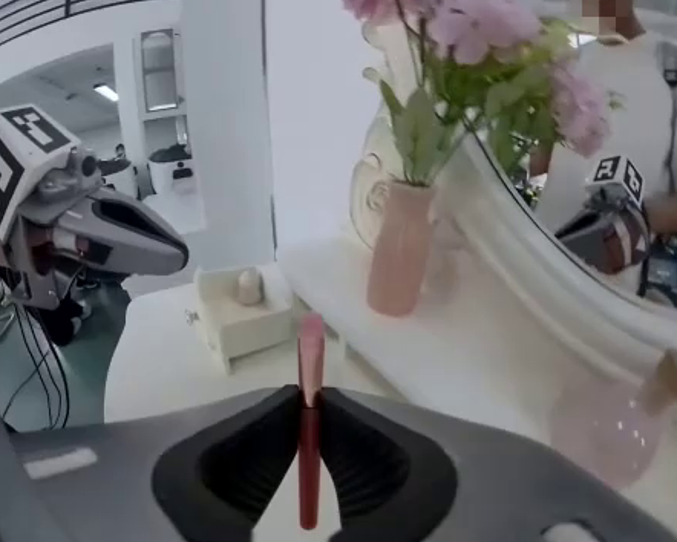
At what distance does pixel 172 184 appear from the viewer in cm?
158.7

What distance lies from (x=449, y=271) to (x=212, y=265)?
78.5 cm

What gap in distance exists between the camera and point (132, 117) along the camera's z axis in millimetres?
1620

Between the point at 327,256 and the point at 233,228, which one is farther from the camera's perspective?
the point at 233,228

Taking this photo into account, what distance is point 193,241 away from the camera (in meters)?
0.699

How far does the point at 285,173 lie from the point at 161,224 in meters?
0.537

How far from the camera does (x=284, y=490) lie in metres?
0.159

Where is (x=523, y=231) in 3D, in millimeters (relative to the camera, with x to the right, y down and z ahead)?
(155, -33, 171)

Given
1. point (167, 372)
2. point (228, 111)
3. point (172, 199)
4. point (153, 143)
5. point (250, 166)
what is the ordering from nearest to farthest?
point (167, 372) < point (228, 111) < point (250, 166) < point (172, 199) < point (153, 143)

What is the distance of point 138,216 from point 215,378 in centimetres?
20.9

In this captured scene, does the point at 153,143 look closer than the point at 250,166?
No

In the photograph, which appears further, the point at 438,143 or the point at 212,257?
the point at 212,257

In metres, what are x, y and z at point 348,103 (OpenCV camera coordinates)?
(0.022, -0.277, 0.340)

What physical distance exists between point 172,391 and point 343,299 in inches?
9.66

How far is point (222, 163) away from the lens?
645 millimetres

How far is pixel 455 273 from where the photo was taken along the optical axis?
0.814 ft

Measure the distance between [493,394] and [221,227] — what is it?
82.3 centimetres

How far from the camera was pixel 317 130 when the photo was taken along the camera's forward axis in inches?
17.60

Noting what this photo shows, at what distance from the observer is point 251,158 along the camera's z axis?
2.266 feet

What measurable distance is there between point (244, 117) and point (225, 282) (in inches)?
22.46

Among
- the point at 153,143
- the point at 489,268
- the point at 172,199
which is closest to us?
the point at 489,268

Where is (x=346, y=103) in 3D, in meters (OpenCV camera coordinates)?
(0.020, -0.280, 0.343)

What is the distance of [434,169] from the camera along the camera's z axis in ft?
0.566
